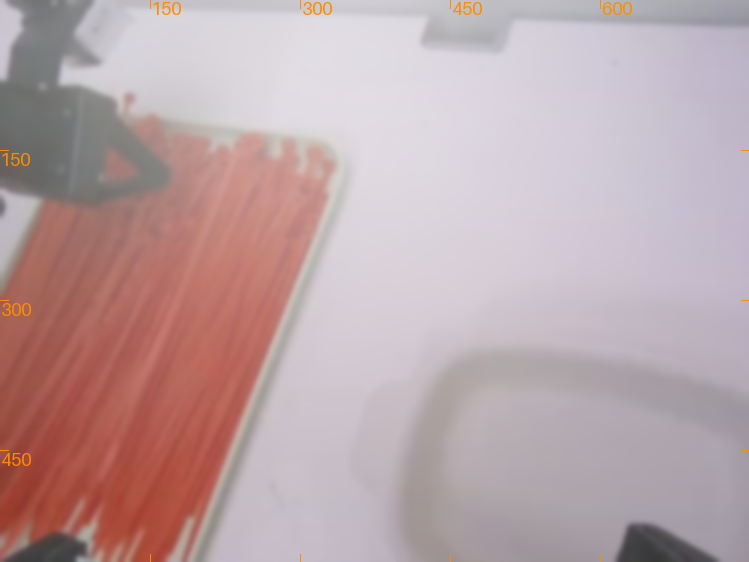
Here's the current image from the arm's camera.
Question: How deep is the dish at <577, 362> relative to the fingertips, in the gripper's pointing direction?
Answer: about 20.2 cm

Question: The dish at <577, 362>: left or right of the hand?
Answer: right

